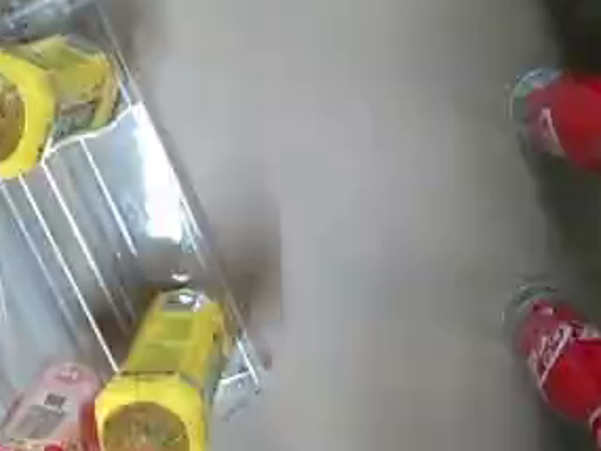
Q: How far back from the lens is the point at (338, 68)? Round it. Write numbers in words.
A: fifty-six centimetres
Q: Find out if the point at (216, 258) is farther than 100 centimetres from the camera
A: no
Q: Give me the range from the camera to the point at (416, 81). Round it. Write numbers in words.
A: fifty-six centimetres
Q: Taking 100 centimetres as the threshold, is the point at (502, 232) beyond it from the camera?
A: no
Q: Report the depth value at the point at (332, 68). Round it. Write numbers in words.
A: fifty-six centimetres
